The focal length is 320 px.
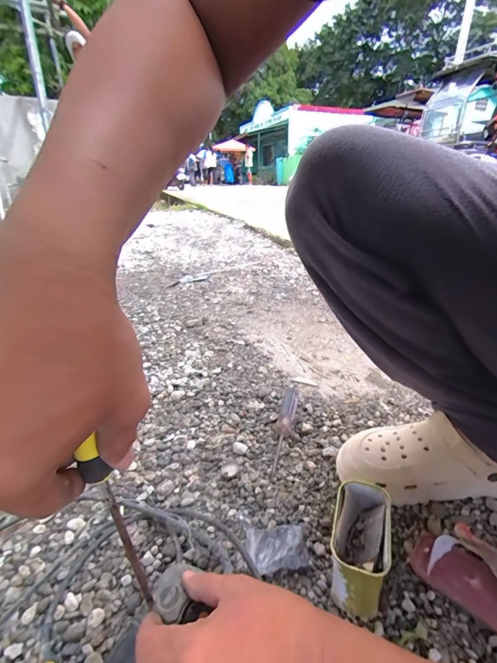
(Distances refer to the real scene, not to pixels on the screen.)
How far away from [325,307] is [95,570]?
0.892 meters

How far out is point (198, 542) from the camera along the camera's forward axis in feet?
1.307

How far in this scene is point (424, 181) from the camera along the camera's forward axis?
295 millimetres

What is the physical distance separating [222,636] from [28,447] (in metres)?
0.177

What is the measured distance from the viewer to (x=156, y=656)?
20.5 cm

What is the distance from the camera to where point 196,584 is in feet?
0.884

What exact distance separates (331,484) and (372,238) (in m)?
0.351

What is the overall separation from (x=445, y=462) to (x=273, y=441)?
0.837 feet

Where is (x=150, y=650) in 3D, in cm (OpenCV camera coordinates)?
(-6.4, 20.8, 21.0)

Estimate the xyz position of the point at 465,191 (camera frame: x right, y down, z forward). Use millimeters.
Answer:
(197, -126, 292)

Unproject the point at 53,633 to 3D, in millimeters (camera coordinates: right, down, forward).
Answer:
(-198, 306, 326)

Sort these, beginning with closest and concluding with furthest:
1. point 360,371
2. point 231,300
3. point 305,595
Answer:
point 305,595
point 360,371
point 231,300

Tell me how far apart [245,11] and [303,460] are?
52.1 centimetres

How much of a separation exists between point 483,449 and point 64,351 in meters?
0.479

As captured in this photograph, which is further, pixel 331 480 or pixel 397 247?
pixel 331 480

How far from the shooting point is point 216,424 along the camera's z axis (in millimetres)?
605

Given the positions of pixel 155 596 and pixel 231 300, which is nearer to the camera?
pixel 155 596

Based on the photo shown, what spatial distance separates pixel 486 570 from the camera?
1.145 feet

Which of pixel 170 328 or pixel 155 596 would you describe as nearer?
pixel 155 596

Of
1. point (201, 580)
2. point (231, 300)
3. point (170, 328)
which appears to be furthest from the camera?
point (231, 300)

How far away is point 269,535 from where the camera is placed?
39.4 cm

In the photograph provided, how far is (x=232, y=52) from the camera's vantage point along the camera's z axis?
0.232 m

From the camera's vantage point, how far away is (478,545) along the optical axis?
353mm
